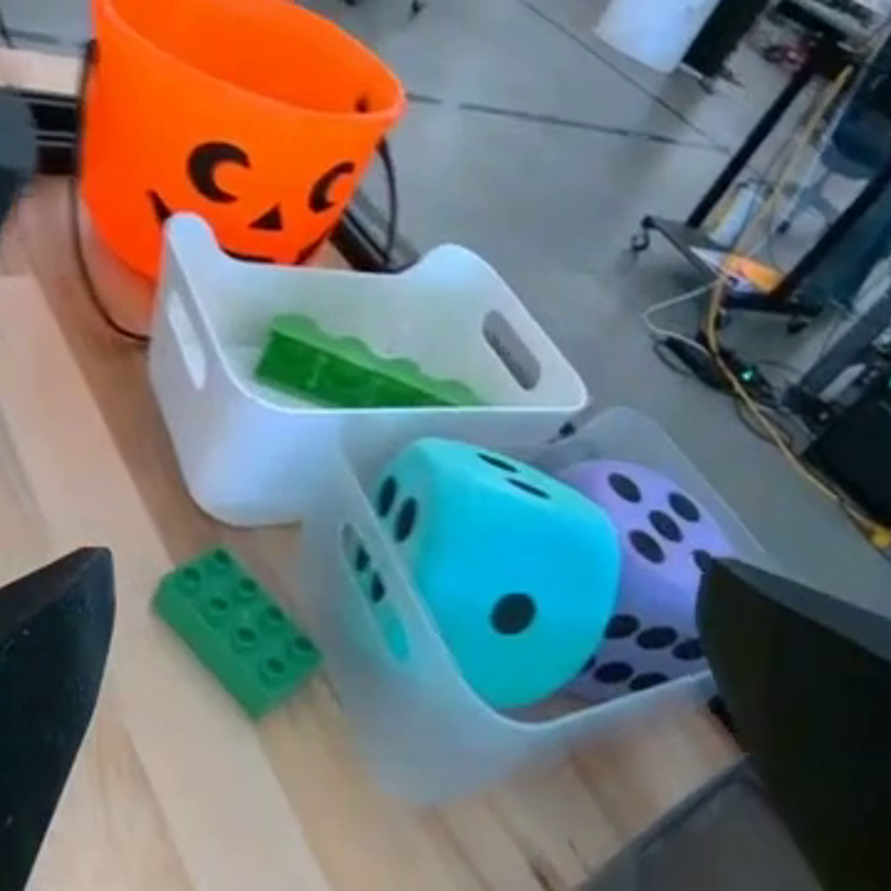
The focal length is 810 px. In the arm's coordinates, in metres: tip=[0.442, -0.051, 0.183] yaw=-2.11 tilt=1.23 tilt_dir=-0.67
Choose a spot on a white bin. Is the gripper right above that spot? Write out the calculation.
White bin: pixel (211, 424)
Going straight down, the gripper lands: below the picture
Gap right in the picture ~ -0.015 m
Gap up in the picture ~ 0.189 m
Picture right, in the arm's axes = (cos(yaw), sin(yaw)) = (cos(-2.11), sin(-2.11)) = (-0.513, -0.858)
Picture up, in the arm's axes = (-sin(yaw), cos(yaw)) = (0.858, -0.513)
Move = gap right * picture right + gap up * picture up = -0.015 * (-0.513, -0.858) + 0.189 * (0.858, -0.513) = (0.170, -0.084) m
New position = tip + move = (0.442, -0.051) + (0.170, -0.084) = (0.612, -0.135) m
Distance to move = sqrt(0.170**2 + (-0.084)**2) = 0.190 m
Lined up (within 0.02 m)? 0.190 >= 0.02, so no
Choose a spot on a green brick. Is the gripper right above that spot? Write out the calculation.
Green brick: pixel (241, 629)
Going straight down, the gripper lands: below the picture
Gap right in the picture ~ 0.013 m
Gap up in the picture ~ 0.115 m
Picture right, in the arm's axes = (cos(yaw), sin(yaw)) = (cos(-2.11), sin(-2.11)) = (-0.513, -0.858)
Picture up, in the arm's axes = (-sin(yaw), cos(yaw)) = (0.858, -0.513)
Move = gap right * picture right + gap up * picture up = 0.013 * (-0.513, -0.858) + 0.115 * (0.858, -0.513) = (0.092, -0.070) m
New position = tip + move = (0.442, -0.051) + (0.092, -0.070) = (0.534, -0.121) m
Distance to move = sqrt(0.092**2 + (-0.070)**2) = 0.116 m
Lined up (within 0.02 m)? 0.116 >= 0.02, so no
